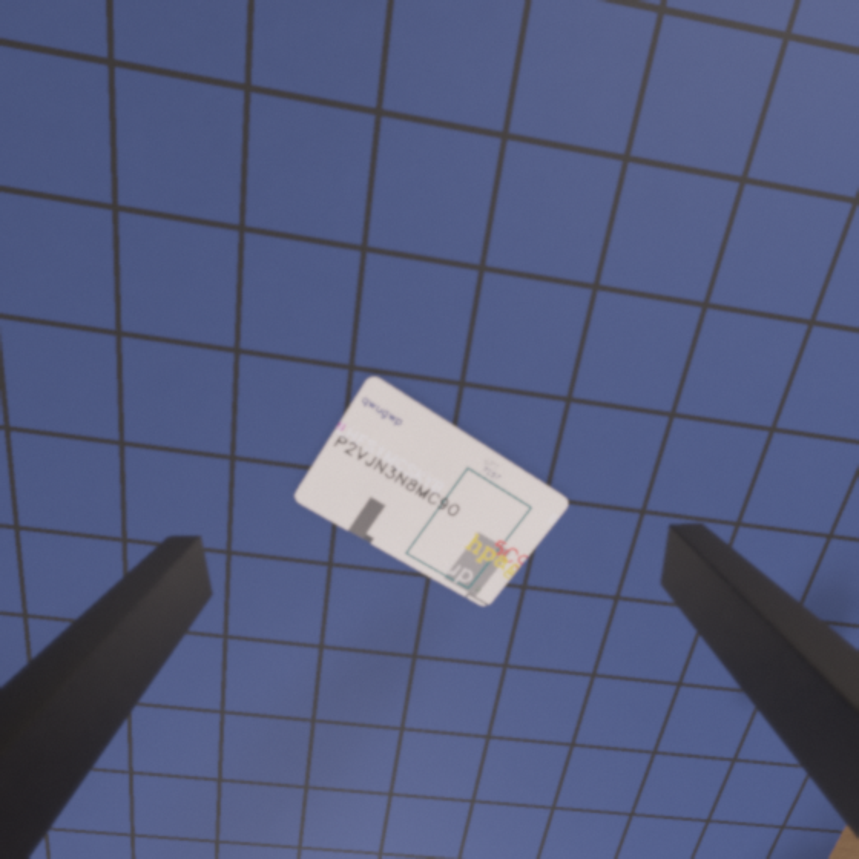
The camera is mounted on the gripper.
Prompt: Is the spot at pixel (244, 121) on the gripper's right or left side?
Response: left

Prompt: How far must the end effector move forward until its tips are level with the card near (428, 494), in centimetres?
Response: 6.3 centimetres

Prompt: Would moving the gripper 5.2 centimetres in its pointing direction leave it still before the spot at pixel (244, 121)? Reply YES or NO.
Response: YES

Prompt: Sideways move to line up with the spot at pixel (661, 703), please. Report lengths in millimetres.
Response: right: 98 millimetres

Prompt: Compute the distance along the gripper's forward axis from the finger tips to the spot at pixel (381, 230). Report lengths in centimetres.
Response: 6.6 centimetres

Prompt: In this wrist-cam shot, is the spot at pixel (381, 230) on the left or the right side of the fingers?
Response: left

